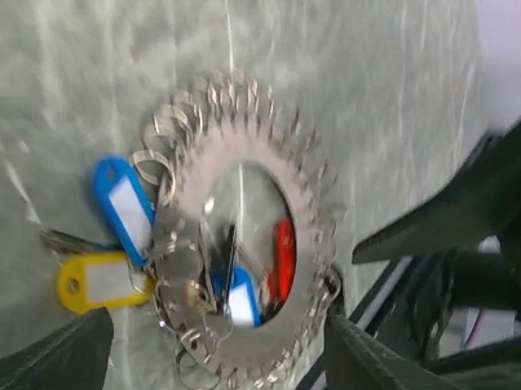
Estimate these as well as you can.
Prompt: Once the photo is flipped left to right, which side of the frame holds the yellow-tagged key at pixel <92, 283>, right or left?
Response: right

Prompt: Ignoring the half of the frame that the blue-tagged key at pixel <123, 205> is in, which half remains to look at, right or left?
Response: right

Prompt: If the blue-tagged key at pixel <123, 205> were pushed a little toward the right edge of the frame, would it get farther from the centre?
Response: no

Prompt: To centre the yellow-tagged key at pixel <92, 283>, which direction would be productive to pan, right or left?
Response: left

